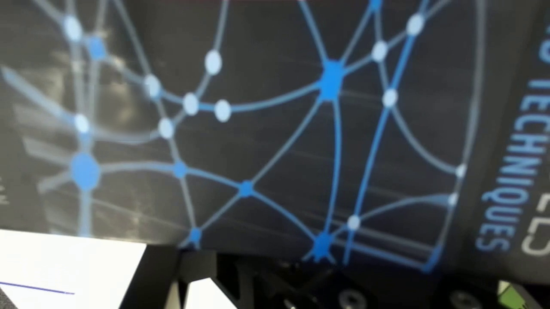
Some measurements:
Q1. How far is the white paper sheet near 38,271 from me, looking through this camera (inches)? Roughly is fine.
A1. 9 inches.

